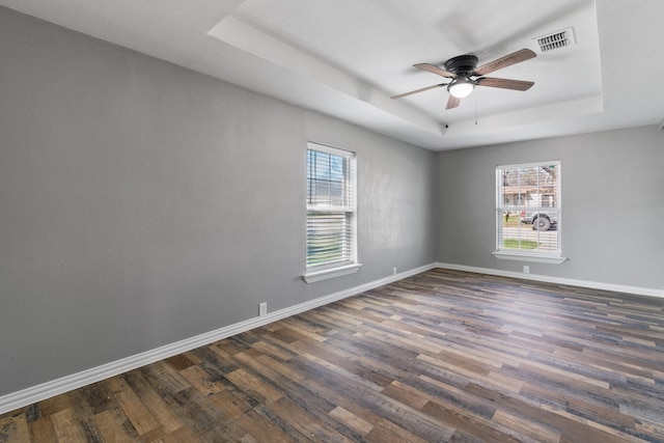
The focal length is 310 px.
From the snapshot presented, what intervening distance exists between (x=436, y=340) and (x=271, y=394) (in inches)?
63.2

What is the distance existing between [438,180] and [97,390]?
6.14 metres

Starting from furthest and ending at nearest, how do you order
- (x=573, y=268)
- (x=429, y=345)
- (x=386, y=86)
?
(x=573, y=268), (x=386, y=86), (x=429, y=345)

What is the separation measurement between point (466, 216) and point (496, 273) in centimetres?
119

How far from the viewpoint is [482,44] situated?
2639 millimetres

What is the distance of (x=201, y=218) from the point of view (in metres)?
2.78

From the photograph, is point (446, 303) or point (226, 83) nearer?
point (226, 83)

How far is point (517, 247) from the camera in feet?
18.4

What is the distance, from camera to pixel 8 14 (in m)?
1.88

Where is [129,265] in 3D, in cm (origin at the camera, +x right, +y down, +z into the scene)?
(-154, 33, 235)

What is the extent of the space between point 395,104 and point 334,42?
1569 millimetres

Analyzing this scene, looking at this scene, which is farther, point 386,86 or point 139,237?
point 386,86

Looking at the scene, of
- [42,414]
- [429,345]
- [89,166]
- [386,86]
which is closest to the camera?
[42,414]

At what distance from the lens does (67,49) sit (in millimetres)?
2098

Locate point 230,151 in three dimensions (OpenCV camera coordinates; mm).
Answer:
(-975, -670, 2982)

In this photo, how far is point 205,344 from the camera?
2.77m

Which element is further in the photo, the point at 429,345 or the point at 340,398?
the point at 429,345

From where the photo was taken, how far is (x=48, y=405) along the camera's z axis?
75.8 inches

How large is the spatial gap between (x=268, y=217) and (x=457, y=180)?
172 inches

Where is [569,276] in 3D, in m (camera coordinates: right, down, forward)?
(3.84, 0.89, 5.01)

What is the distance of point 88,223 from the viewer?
218 cm

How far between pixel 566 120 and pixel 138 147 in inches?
198

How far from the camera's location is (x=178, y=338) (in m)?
2.62
